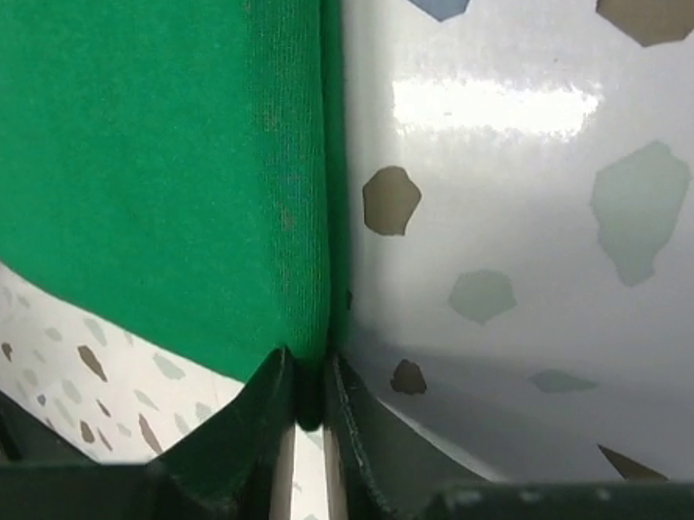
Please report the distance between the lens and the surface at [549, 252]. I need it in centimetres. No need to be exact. 10 cm
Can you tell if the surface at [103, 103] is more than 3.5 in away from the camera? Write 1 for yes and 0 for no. 1
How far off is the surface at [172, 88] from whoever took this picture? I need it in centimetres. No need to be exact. 13 cm
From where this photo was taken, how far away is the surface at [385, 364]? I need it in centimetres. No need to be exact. 14 cm
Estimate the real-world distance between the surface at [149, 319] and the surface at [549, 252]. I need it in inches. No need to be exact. 5 in
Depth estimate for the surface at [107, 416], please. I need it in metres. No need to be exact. 0.27 m
